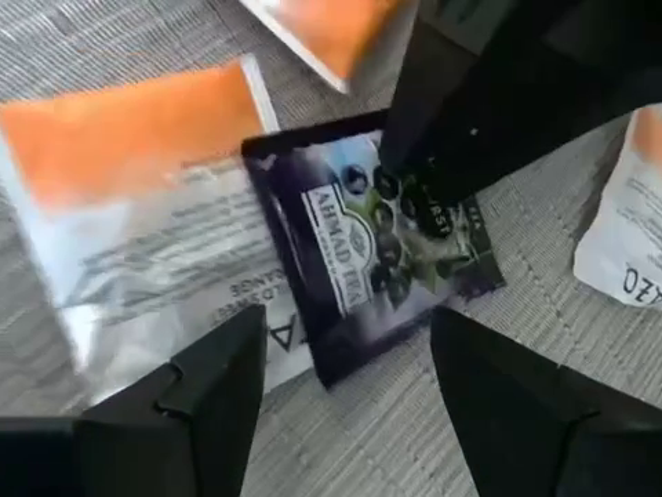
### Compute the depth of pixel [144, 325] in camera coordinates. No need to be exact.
11 cm.

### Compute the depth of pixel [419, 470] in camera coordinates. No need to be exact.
14 cm.

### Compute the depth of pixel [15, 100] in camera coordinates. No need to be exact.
9 cm.

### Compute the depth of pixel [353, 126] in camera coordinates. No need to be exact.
13 cm.

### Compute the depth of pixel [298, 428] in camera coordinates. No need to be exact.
12 cm.

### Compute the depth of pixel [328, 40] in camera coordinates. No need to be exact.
13 cm.

